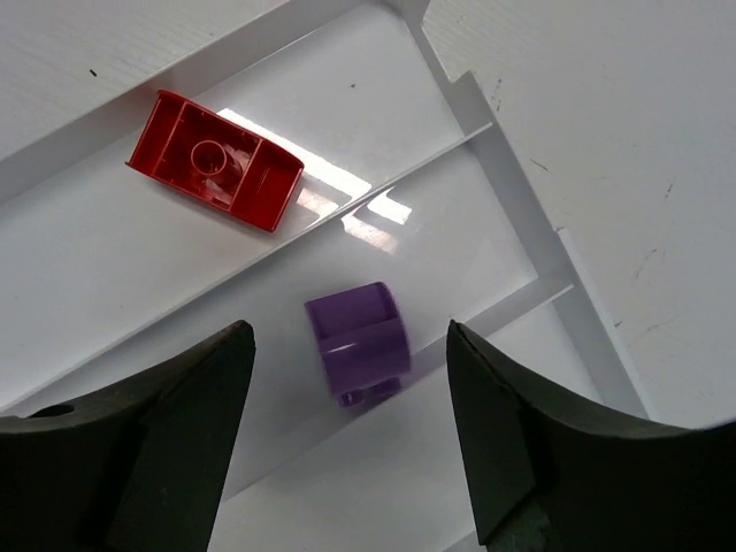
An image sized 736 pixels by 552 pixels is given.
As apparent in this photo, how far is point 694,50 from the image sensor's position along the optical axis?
23.5cm

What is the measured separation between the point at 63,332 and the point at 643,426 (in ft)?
0.749

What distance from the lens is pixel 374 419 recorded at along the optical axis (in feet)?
0.751

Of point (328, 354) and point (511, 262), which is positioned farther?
point (511, 262)

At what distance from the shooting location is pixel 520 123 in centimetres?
22.7

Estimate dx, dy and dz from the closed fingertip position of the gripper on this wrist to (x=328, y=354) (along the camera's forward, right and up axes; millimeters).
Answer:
(32, -10, -12)

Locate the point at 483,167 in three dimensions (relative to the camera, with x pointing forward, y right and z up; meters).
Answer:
(0.222, 0.057, 0.057)

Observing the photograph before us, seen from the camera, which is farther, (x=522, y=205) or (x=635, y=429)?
(x=522, y=205)

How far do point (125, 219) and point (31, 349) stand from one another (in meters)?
0.074

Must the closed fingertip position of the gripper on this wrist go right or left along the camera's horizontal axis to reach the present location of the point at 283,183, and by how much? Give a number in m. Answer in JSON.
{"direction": "left", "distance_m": 0.029}

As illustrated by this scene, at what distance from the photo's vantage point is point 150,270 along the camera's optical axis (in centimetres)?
20.8

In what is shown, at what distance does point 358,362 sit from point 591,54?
0.196 m

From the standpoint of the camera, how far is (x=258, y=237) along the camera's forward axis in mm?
212

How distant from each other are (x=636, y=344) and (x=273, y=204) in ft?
0.686

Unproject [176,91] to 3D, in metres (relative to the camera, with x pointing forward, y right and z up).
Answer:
(0.190, -0.081, 0.081)

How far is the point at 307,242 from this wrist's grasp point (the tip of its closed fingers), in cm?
7.9

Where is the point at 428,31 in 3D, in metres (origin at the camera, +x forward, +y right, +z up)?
(0.216, 0.029, 0.121)

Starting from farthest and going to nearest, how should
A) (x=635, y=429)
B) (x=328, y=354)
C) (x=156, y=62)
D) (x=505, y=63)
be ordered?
(x=505, y=63) > (x=156, y=62) > (x=328, y=354) > (x=635, y=429)

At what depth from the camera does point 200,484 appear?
104 mm

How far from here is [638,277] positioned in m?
0.244

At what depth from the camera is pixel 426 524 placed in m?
0.238

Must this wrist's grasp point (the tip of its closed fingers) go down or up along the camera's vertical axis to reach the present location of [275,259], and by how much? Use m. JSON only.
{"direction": "up", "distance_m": 0.028}

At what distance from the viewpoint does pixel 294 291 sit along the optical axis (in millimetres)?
217

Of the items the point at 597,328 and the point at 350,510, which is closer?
the point at 597,328

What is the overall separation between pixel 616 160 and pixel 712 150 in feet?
0.187

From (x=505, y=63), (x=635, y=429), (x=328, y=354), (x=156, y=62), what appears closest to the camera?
(x=635, y=429)

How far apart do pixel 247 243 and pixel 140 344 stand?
2.71 inches
